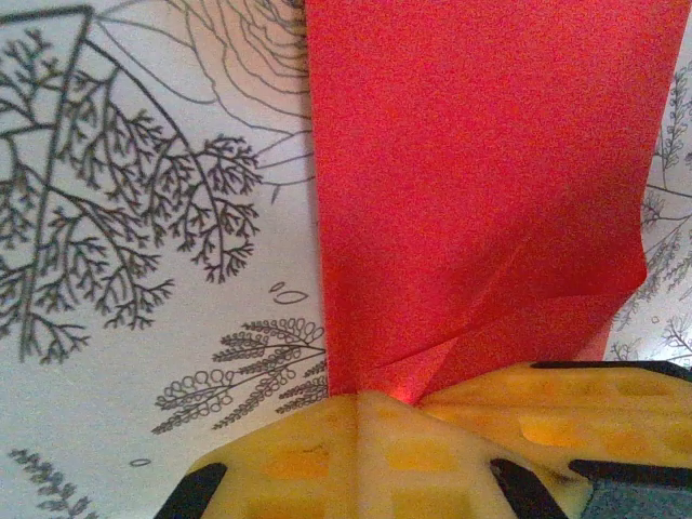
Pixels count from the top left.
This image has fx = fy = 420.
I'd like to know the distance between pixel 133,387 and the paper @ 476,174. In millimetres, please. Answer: 74 mm
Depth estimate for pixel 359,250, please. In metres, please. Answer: 0.078 m
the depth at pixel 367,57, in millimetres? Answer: 66 mm
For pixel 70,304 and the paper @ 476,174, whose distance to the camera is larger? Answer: the paper @ 476,174
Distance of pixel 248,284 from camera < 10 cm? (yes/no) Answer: yes
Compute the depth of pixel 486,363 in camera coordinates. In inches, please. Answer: 4.3 in
